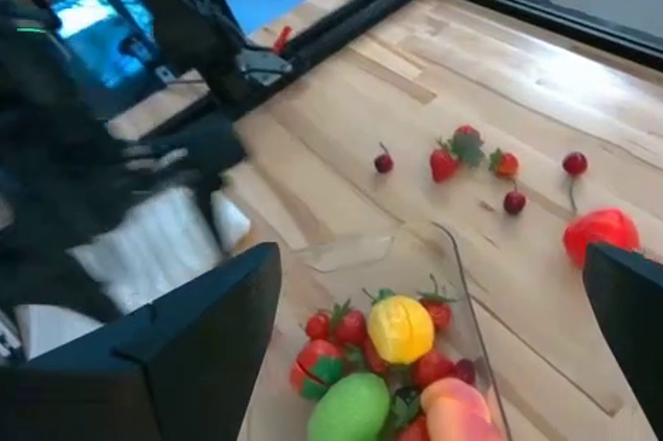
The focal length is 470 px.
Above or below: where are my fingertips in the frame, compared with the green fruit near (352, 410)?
The fingertips appear above the green fruit near (352, 410) in the frame.
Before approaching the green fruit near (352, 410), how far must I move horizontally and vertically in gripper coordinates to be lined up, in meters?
Move 0.05 m left and 0.22 m down.
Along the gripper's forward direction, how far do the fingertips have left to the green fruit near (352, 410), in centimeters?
16 cm in the pointing direction.
